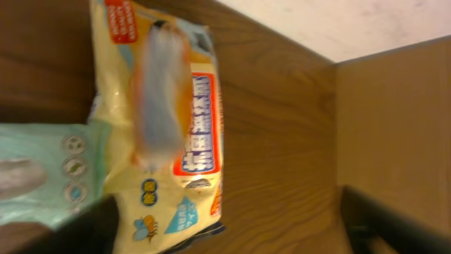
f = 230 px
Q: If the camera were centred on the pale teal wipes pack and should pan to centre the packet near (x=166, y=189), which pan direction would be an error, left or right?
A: left
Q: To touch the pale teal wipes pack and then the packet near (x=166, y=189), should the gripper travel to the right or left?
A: right
